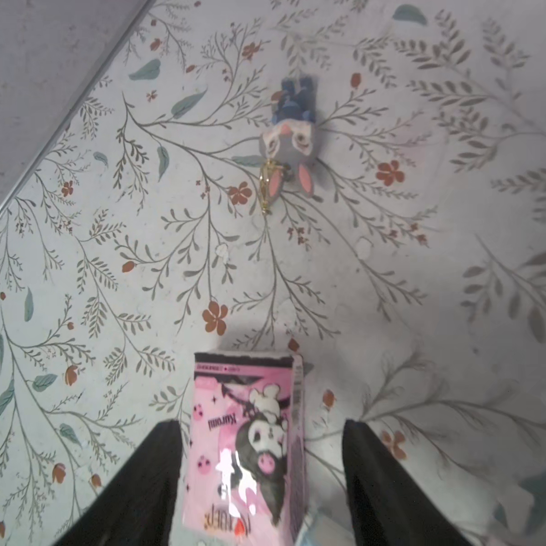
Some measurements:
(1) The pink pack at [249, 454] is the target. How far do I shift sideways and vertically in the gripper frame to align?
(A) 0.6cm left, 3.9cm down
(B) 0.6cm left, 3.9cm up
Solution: A
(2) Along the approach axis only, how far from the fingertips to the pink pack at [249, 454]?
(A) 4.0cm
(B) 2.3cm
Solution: B
